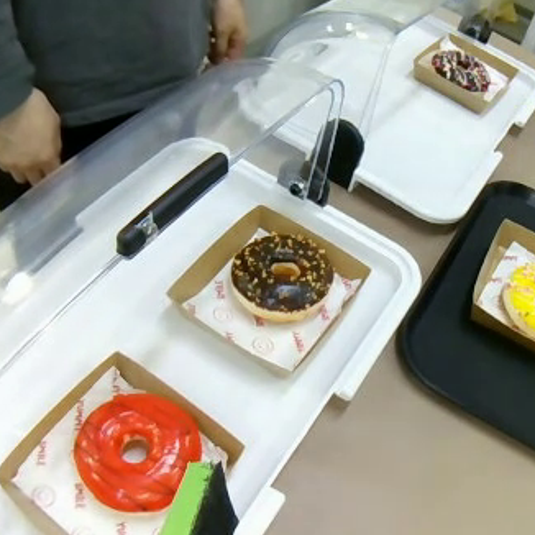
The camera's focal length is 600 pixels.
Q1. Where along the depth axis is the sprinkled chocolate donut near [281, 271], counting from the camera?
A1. 532 millimeters.

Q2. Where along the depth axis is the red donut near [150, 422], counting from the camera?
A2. 409 millimeters.

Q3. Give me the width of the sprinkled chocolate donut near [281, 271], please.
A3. 92 millimeters.

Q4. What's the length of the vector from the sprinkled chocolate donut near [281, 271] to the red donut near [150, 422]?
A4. 186 millimeters.

